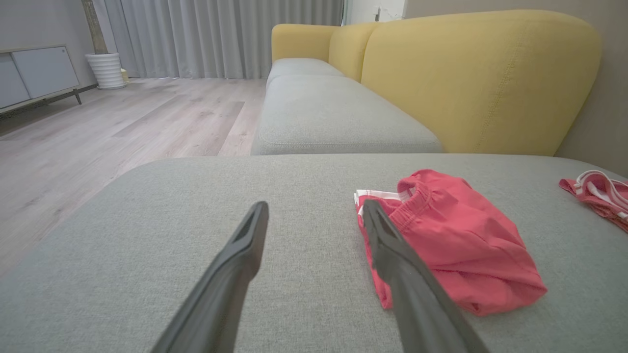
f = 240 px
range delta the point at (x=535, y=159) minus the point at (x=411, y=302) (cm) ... 47.2
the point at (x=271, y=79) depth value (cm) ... 160.5
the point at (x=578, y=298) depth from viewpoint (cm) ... 22.4
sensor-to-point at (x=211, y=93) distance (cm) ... 259.6
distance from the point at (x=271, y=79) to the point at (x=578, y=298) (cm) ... 170.8
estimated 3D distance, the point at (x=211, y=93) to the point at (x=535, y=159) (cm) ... 279.8
